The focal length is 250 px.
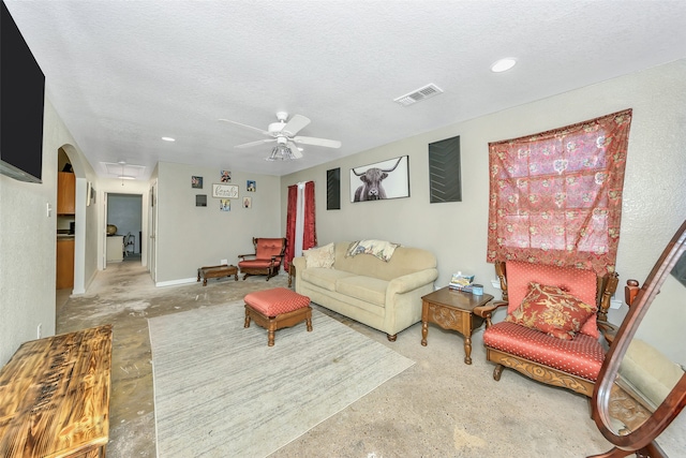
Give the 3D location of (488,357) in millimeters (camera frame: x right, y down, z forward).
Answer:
(1217, 1078, 2115)

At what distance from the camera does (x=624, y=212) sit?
210 centimetres

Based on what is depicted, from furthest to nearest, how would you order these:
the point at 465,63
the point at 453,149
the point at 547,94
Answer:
the point at 453,149
the point at 547,94
the point at 465,63

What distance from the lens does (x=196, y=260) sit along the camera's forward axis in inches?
210

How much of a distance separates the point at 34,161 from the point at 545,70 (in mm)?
3651

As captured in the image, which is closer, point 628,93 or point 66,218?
point 628,93

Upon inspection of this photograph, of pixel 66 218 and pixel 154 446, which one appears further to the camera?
pixel 66 218

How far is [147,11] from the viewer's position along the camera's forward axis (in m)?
1.42

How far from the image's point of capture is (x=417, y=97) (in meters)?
2.44

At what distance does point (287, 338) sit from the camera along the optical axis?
109 inches

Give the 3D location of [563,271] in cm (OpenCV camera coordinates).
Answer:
(192, 37, 221)

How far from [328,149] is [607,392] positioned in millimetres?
3968

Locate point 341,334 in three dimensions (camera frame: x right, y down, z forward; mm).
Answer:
(-18, 1200, 2885)

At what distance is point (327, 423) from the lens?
162cm

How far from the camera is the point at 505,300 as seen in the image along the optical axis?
248 centimetres

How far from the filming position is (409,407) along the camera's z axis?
176 centimetres

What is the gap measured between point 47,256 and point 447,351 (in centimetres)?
390

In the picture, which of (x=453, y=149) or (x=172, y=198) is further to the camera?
(x=172, y=198)

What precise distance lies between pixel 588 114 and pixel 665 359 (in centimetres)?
202

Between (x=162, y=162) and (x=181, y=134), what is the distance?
1.95m

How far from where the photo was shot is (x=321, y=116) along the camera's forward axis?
2.88 meters

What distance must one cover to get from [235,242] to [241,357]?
3915mm

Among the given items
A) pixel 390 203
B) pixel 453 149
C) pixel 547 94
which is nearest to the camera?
pixel 547 94
